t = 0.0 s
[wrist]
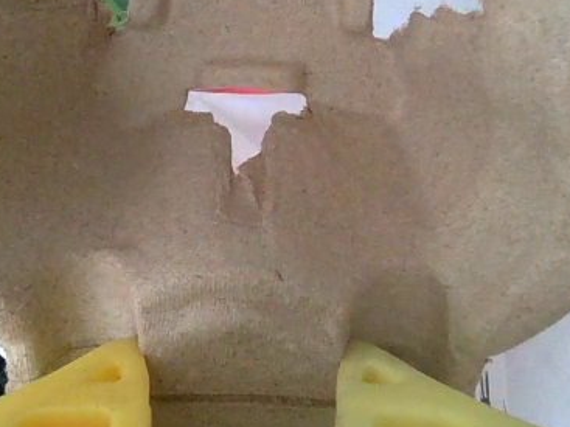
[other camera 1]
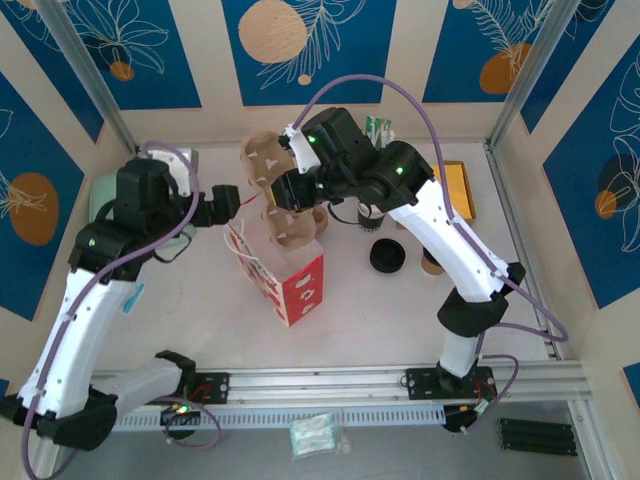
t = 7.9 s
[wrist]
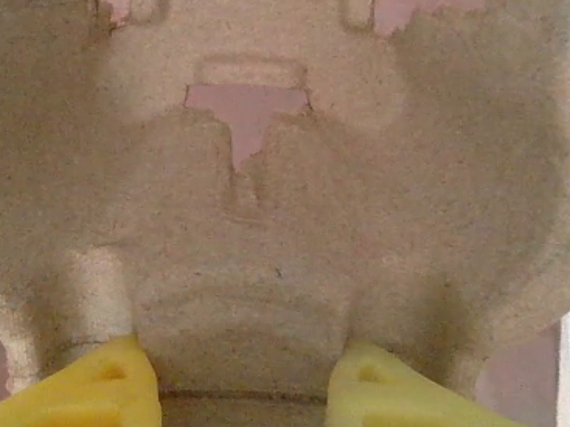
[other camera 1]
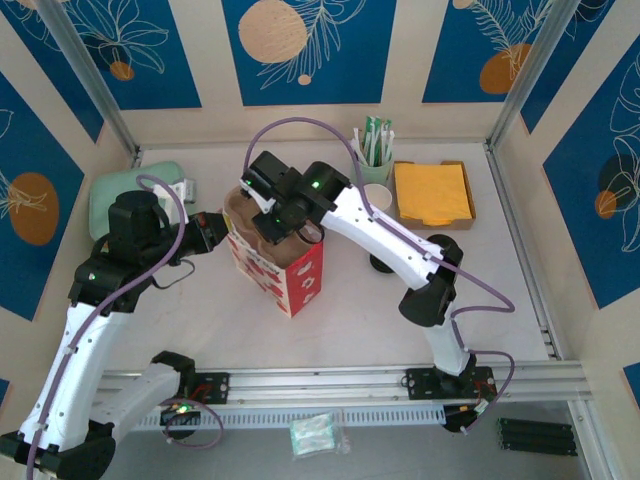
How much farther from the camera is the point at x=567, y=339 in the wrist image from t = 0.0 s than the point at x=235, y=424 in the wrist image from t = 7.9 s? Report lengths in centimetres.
33.8
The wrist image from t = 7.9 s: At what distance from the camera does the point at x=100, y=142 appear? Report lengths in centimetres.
10.1
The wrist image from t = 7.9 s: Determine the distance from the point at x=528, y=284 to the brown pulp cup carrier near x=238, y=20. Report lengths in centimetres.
6.4
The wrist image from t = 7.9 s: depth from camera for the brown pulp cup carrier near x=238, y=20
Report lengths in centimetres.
10.7
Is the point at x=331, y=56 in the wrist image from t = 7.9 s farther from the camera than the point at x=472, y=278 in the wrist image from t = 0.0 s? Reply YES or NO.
YES
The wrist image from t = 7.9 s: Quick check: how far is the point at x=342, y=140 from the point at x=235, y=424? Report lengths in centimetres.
5.1
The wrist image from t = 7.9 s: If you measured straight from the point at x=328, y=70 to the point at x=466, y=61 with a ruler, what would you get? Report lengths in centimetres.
2.9
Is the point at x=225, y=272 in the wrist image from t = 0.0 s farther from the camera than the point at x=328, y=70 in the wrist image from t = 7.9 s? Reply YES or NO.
NO
